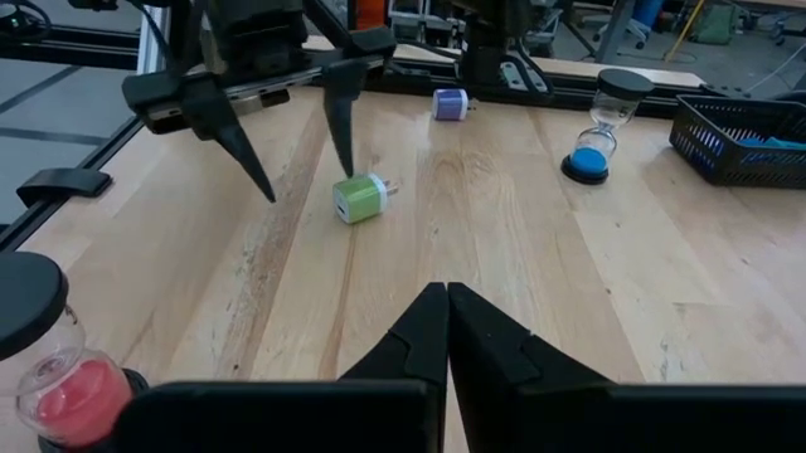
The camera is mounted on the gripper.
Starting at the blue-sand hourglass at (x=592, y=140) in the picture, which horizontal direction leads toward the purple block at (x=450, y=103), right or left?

Left.

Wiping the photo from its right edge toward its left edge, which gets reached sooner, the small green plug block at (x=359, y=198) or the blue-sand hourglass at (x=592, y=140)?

The blue-sand hourglass.

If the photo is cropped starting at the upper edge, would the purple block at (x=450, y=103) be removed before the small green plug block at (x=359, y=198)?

Yes.

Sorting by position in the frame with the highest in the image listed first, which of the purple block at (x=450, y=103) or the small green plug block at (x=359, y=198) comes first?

The purple block.

